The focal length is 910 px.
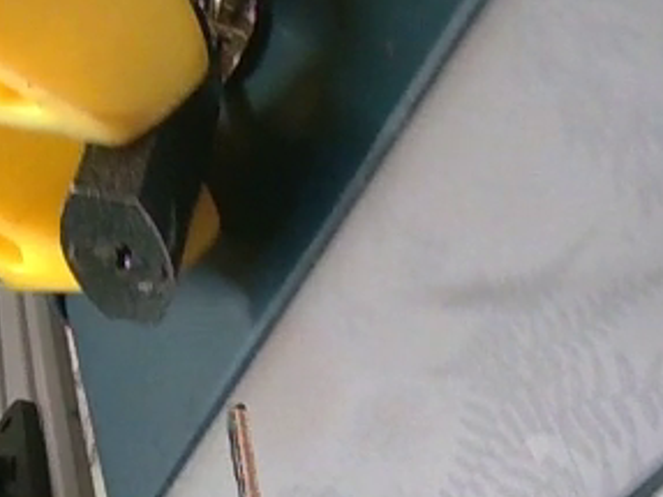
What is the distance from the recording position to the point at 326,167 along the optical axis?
11.2 cm

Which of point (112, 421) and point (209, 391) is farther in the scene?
point (112, 421)

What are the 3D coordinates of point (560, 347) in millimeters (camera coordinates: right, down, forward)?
(36, 16, 143)

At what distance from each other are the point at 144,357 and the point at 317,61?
5.9 cm

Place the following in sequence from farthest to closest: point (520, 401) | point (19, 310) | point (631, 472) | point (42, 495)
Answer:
point (19, 310), point (42, 495), point (631, 472), point (520, 401)

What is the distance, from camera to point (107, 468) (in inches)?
5.93

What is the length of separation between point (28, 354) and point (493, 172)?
1.469ft

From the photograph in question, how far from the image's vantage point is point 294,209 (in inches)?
4.57

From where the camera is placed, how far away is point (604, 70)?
0.108 metres

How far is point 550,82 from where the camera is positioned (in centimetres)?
10.7

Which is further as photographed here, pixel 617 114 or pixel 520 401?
pixel 520 401

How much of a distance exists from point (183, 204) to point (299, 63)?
0.027 meters

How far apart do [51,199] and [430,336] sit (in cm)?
5.6

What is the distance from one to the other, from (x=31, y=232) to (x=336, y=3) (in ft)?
0.165

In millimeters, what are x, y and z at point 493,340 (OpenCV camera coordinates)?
(24, 14, 135)

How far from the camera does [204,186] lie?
12.2cm

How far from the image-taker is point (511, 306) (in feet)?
0.429

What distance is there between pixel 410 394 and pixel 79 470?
32.5 cm

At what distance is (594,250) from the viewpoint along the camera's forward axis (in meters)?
0.129

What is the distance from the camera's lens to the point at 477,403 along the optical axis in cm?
14.6

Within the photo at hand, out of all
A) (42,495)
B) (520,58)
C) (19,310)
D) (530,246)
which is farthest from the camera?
(19,310)

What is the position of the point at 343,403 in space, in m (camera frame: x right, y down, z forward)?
(0.002, 0.023, 0.135)

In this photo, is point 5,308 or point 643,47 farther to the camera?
point 5,308
